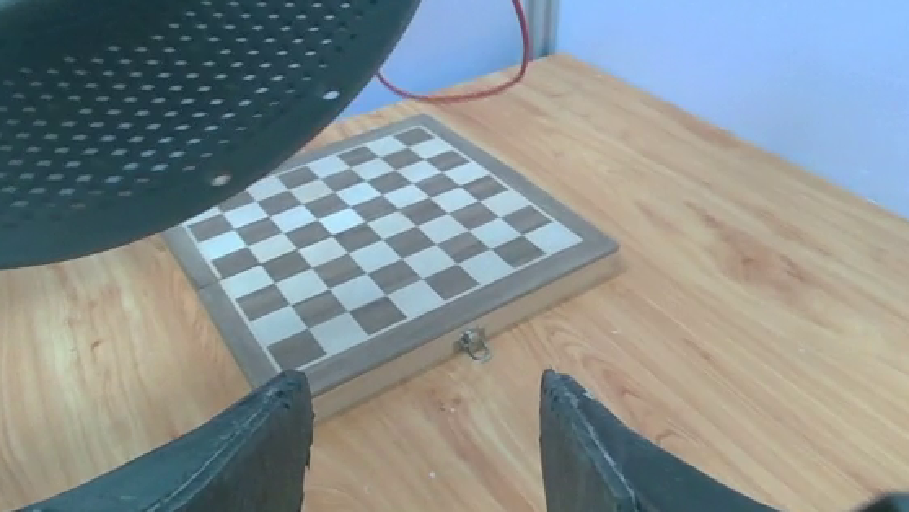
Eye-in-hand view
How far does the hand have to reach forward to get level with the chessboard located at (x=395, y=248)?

0.300 metres

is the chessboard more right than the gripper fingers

Nope

